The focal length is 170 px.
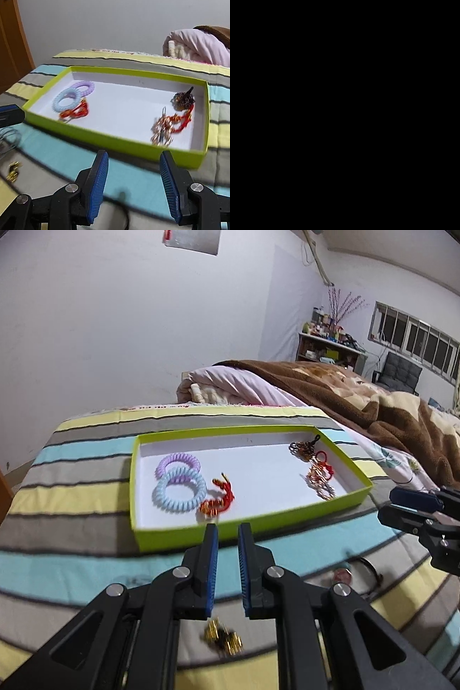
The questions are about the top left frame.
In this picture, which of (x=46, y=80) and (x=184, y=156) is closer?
(x=184, y=156)

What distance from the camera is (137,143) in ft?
0.58

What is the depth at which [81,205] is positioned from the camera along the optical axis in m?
0.07

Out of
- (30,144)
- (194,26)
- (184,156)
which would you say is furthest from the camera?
(194,26)

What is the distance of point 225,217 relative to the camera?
0.06 m

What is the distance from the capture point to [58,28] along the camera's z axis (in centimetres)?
113.8

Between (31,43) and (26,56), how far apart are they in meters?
0.36

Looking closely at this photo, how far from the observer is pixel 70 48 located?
1.25 m

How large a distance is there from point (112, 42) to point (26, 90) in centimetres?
103.1

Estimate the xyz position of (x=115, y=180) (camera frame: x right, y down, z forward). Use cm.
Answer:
(0.0, 7.3, 18.0)

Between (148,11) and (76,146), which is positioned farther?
(148,11)

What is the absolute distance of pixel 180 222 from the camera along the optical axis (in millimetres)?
63

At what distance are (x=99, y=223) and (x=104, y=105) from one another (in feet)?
0.60

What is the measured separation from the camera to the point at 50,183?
18.6cm

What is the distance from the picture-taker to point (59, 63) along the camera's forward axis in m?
0.46

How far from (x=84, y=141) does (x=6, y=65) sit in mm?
1116

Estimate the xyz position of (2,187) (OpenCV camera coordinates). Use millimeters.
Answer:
(-161, 100, 184)

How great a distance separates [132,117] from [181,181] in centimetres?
17.3

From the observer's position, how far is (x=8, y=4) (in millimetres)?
694

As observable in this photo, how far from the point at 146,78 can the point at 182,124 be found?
0.11 m

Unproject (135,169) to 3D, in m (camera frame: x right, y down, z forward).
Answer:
(0.023, 0.063, 0.187)

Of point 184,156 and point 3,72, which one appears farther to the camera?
point 3,72

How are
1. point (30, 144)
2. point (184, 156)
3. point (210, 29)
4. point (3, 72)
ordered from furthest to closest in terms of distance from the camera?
point (3, 72), point (210, 29), point (30, 144), point (184, 156)
